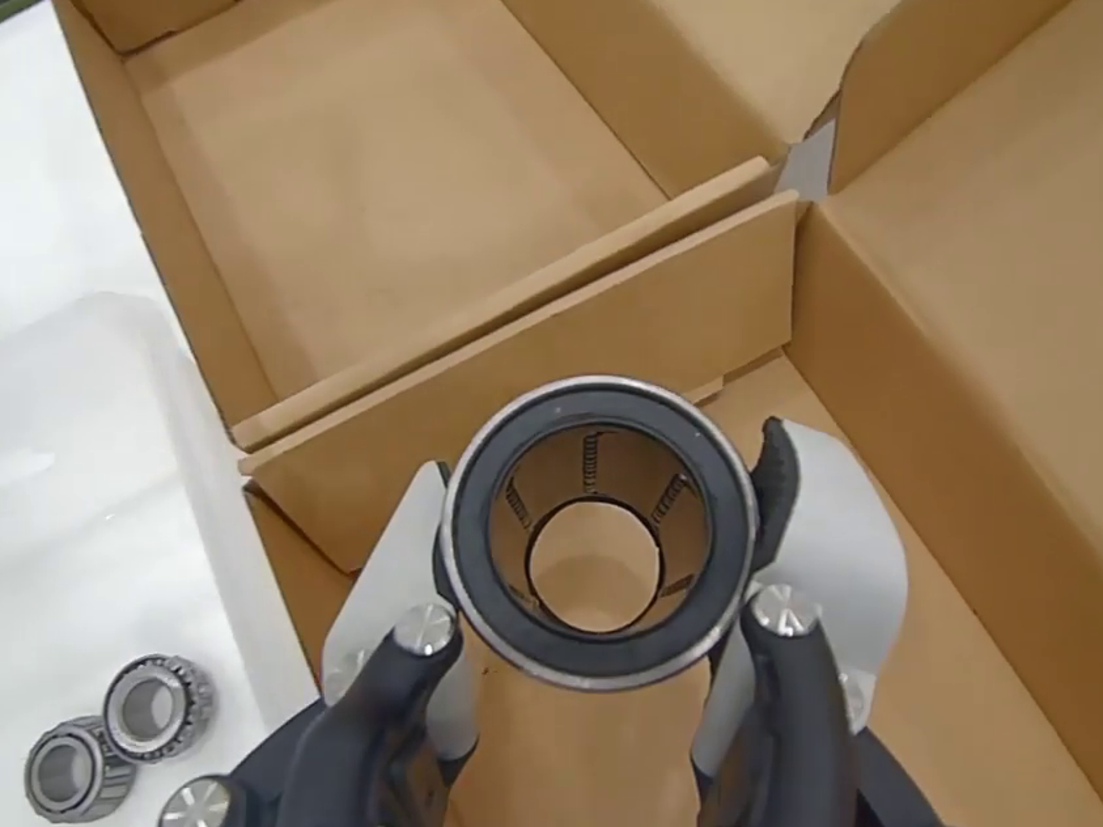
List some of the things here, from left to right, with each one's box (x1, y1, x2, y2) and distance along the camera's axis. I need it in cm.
1. metal cylinder: [24, 717, 135, 823], 22.1 cm
2. metal cylinder: [102, 656, 216, 763], 23.1 cm
3. metal cylinder: [440, 377, 758, 691], 10.6 cm

